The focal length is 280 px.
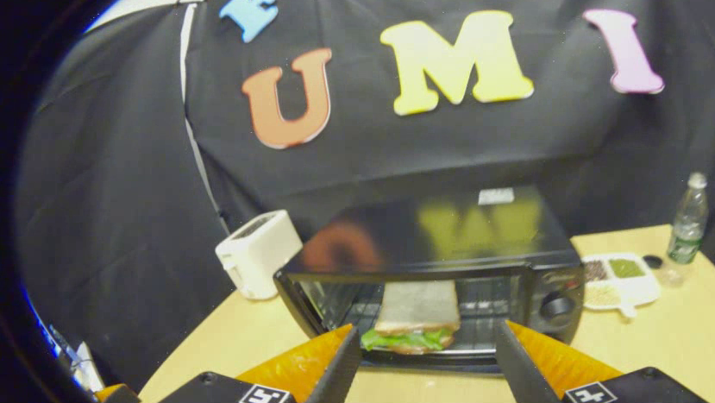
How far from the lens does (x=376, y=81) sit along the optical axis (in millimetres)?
685

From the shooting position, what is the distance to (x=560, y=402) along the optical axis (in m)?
0.05

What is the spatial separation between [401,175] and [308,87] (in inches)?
15.94

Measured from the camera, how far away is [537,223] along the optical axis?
27.9 centimetres

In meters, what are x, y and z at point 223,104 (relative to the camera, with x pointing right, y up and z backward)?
(-0.506, 0.398, -0.877)

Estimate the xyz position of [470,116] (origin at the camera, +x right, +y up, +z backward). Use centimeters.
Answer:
(26.8, 24.4, -62.1)

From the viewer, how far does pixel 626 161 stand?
1.526ft

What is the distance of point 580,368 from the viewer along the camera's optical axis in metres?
0.06

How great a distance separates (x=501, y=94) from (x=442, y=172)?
0.28 metres

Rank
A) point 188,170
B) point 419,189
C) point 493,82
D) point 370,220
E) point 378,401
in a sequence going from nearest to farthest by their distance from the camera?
point 378,401
point 370,220
point 493,82
point 419,189
point 188,170

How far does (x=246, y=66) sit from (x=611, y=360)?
3.972 ft

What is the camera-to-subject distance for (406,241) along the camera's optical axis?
0.34 metres

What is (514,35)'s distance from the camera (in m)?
0.50

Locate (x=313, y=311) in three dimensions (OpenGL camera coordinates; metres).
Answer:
(-0.067, -0.168, -0.355)

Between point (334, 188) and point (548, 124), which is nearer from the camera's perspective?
point (548, 124)

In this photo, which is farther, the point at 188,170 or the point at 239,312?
the point at 188,170

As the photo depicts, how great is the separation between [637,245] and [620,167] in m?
0.26

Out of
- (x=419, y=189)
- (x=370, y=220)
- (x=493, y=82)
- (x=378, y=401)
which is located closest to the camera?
(x=378, y=401)

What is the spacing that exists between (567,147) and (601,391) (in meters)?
0.70

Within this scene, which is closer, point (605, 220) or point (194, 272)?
point (605, 220)

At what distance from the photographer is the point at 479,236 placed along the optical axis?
0.30m

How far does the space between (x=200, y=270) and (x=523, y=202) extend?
1.25 metres

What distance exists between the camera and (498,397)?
0.22 meters
